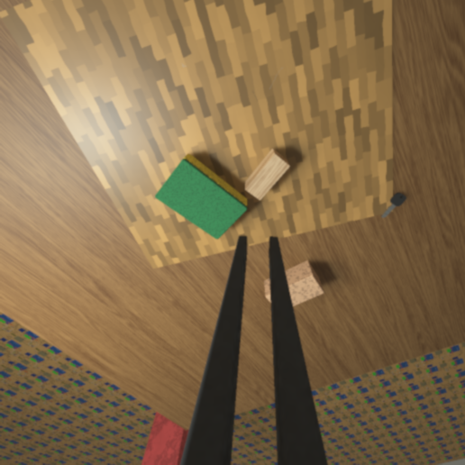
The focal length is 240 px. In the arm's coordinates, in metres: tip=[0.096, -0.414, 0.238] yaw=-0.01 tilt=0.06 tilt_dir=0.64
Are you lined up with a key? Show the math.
Key: at (395, 203)
Where the gripper would land: (251, 140)
Gap right in the image ≈ 0.209 m
Gap up in the image ≈ -0.088 m
Image right, in the arm's axes = (cos(yaw), sin(yaw)) = (cos(-0.01), sin(-0.01)) = (1.000, -0.010)
Image up, in the arm's axes = (-sin(yaw), cos(yaw)) = (0.010, 1.000)
Move = gap right × image right + gap up × image up = 0.209 × (1.000, -0.010) + (-0.088) × (0.010, 1.000) = (0.208, -0.090) m
Target = tip + move = (0.096, -0.414) + (0.208, -0.090) = (0.304, -0.504) m
Distance to move = √(0.208² + (-0.090)²) = 0.227 m
Lined up (within 0.02 m)? 0.227 ≥ 0.02, so no
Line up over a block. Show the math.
Block: at (266, 174)
Where the gripper would land: (251, 140)
Gap right in the image ≈ 0.018 m
Gap up in the image ≈ -0.035 m
Image right, in the arm's axes = (cos(yaw), sin(yaw)) = (cos(-0.01), sin(-0.01)) = (1.000, -0.010)
Image up, in the arm's axes = (-sin(yaw), cos(yaw)) = (0.010, 1.000)
Move = gap right × image right + gap up × image up = 0.018 × (1.000, -0.010) + (-0.035) × (0.010, 1.000) = (0.018, -0.035) m
Target = tip + move = (0.096, -0.414) + (0.018, -0.035) = (0.114, -0.449) m
Distance to move = √(0.018² + (-0.035)²) = 0.039 m
Lined up before moving (within 0.02 m)? 0.039 ≥ 0.02, so no
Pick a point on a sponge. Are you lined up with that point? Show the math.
Sponge: at (202, 197)
Where the gripper would land: (251, 140)
Gap right in the image ≈ -0.062 m
Gap up in the image ≈ -0.067 m
Image right, in the arm's axes = (cos(yaw), sin(yaw)) = (cos(-0.01), sin(-0.01)) = (1.000, -0.010)
Image up, in the arm's axes = (-sin(yaw), cos(yaw)) = (0.010, 1.000)
Move = gap right × image right + gap up × image up = -0.062 × (1.000, -0.010) + (-0.067) × (0.010, 1.000) = (-0.063, -0.066) m
Target = tip + move = (0.096, -0.414) + (-0.063, -0.066) = (0.033, -0.480) m
Distance to move = √((-0.063)² + (-0.066)²) = 0.091 m
Lined up (within 0.02 m)? 0.091 ≥ 0.02, so no
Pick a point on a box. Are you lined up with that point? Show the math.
Box: at (300, 283)
Where the gripper would land: (251, 140)
Gap right in the image ≈ 0.077 m
Gap up in the image ≈ -0.210 m
Image right, in the arm's axes = (cos(yaw), sin(yaw)) = (cos(-0.01), sin(-0.01)) = (1.000, -0.010)
Image up, in the arm's axes = (-sin(yaw), cos(yaw)) = (0.010, 1.000)
Move = gap right × image right + gap up × image up = 0.077 × (1.000, -0.010) + (-0.210) × (0.010, 1.000) = (0.075, -0.211) m
Target = tip + move = (0.096, -0.414) + (0.075, -0.211) = (0.171, -0.625) m
Distance to move = √(0.075² + (-0.211)²) = 0.224 m
Lined up (within 0.02 m)? 0.224 ≥ 0.02, so no
